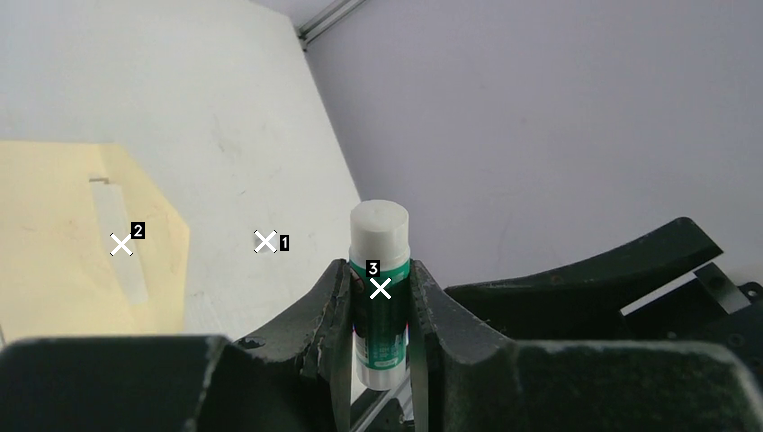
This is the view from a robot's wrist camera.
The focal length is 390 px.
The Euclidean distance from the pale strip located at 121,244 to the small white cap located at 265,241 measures 17.2 centimetres.
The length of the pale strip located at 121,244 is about 12.7 centimetres.
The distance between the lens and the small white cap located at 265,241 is 52.9 centimetres.
